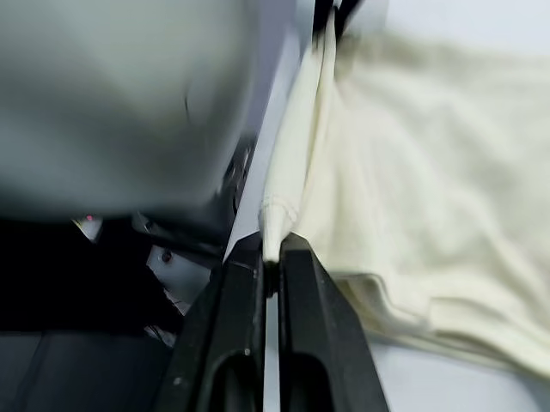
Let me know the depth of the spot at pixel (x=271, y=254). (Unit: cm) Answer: 7.6 cm.
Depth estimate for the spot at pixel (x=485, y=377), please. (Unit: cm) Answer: 12.9 cm.
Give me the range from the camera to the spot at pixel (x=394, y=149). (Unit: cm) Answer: 16.3 cm.
